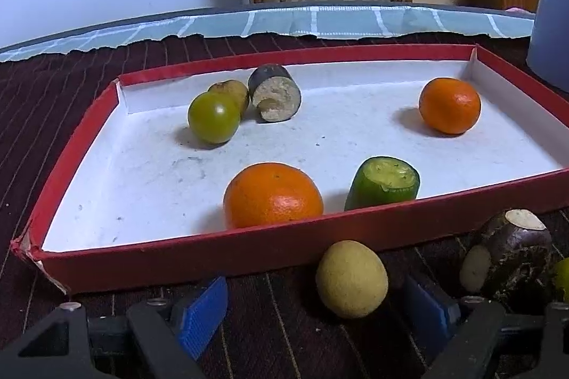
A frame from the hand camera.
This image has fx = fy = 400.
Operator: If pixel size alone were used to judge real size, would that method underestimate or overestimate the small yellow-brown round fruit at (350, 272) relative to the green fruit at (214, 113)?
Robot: overestimate
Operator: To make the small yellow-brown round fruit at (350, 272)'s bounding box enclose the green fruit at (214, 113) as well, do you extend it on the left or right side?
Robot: left
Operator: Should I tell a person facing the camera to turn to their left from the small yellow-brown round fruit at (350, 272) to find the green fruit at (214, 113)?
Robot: no
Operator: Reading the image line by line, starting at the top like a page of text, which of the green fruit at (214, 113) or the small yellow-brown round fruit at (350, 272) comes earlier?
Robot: the green fruit
